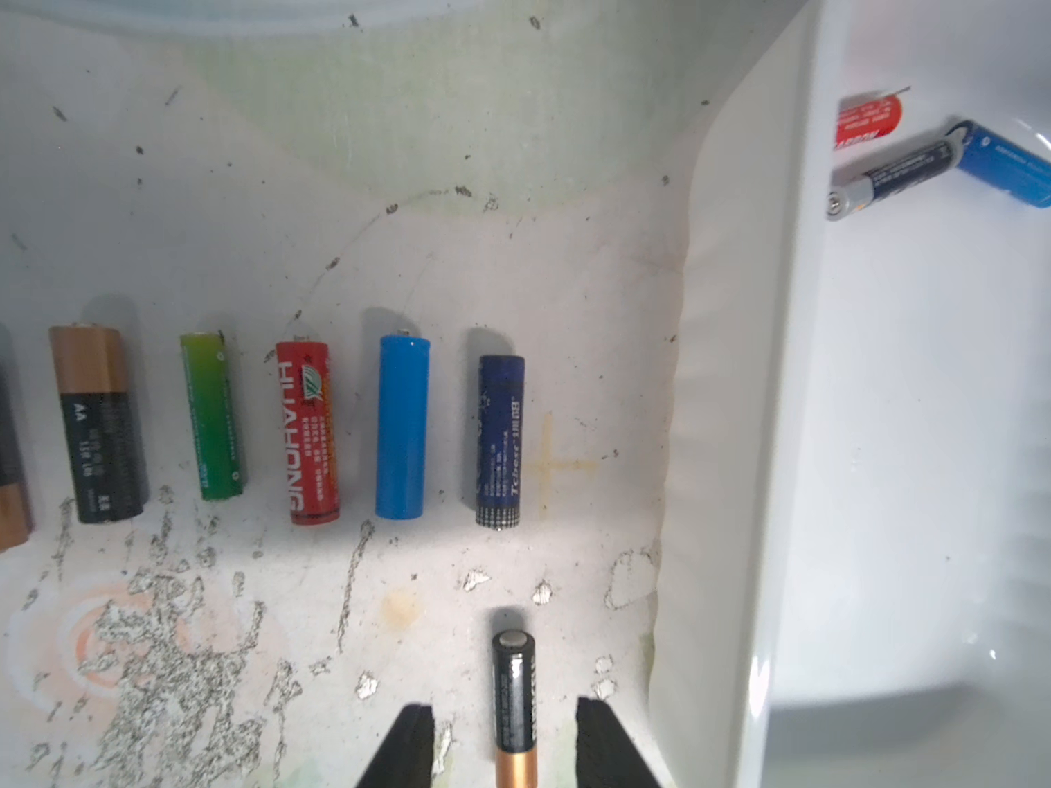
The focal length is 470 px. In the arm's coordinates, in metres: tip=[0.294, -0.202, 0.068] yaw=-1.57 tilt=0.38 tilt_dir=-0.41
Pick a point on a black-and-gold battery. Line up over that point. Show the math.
Black-and-gold battery: pixel (514, 669)
Where the gripper would land: (478, 584)
Gap right in the picture: about 0.010 m
Gap up in the picture: about -0.021 m
Picture right, in the arm's axes = (cos(yaw), sin(yaw)) = (cos(-1.57), sin(-1.57)) = (0.001, -1.000)
Picture up, in the arm's axes = (-sin(yaw), cos(yaw)) = (1.000, 0.001)
Move = gap right * picture right + gap up * picture up = 0.010 * (0.001, -1.000) + (-0.021) * (1.000, 0.001) = (-0.021, -0.010) m
Goal = tip + move = (0.294, -0.202) + (-0.021, -0.010) = (0.273, -0.212) m
Length of the move = sqrt((-0.021)^2 + (-0.010)^2) = 0.023 m
Lined up before the move (within 0.02 m)? 0.023 >= 0.02, so no
